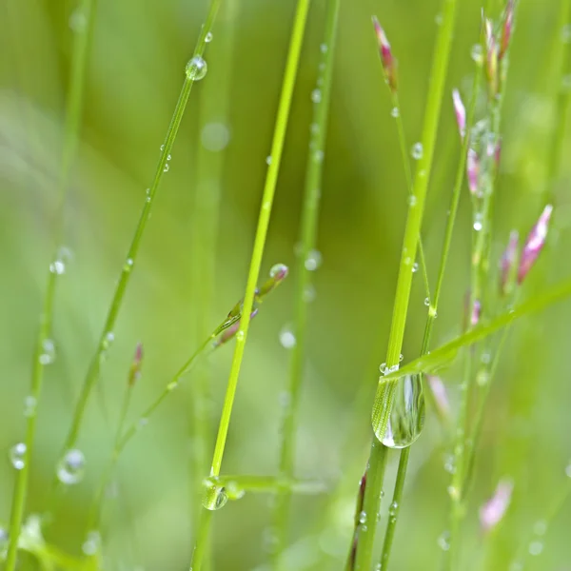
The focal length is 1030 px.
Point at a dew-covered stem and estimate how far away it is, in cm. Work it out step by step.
Pixel: (434, 315)
Endpoints: (384, 566), (480, 68)
Span in the image = √((480 − 384)² + (566 − 68)²) = 507 px
Physical span ≈ 2.6 cm
Distance from the camera = focal length × physical span ÷ span in the image = 1030 × 2.6 ÷ 507 = 5.3 cm
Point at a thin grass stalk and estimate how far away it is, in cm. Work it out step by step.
Pixel: (476, 296)
Endpoints: (449, 566), (514, 14)
Span in the image = √((514 − 449)² + (566 − 14)²) = 556 px
Physical span ≈ 3.2 cm
Distance from the camera = focal length × physical span ÷ span in the image = 1030 × 3.2 ÷ 556 = 5.9 cm
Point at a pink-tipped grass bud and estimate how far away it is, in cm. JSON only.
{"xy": [534, 244], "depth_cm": 6.0}
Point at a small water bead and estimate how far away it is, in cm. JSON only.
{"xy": [401, 412], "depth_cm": 5.4}
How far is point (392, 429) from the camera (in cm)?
5.3
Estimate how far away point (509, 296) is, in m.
0.063
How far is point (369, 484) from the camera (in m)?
0.053
